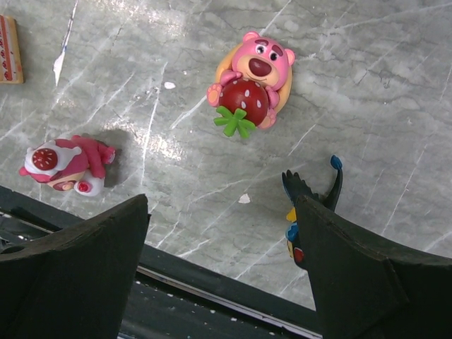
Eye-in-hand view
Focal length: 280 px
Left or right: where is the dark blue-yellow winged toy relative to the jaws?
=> right
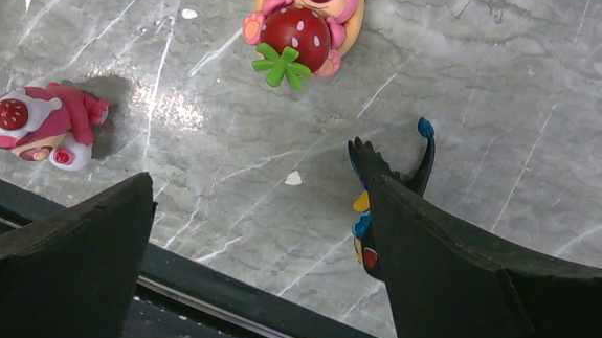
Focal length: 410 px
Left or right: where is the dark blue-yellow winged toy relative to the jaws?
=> right
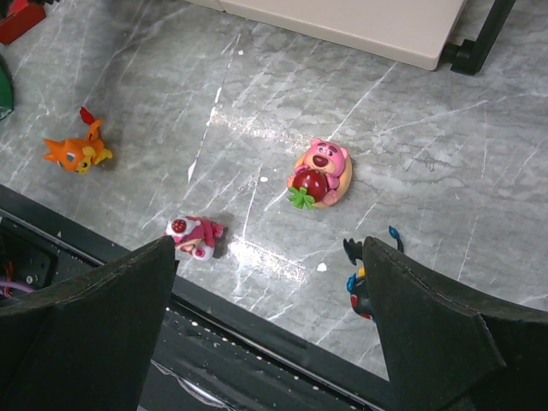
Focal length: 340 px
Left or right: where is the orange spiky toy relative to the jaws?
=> left
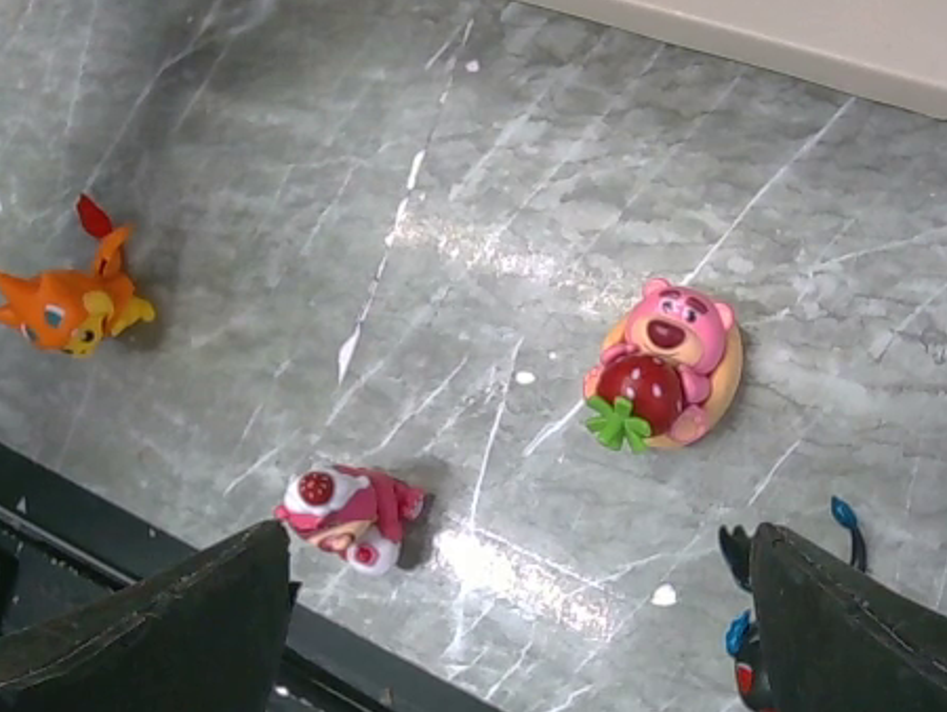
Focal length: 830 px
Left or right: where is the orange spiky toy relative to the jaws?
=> left
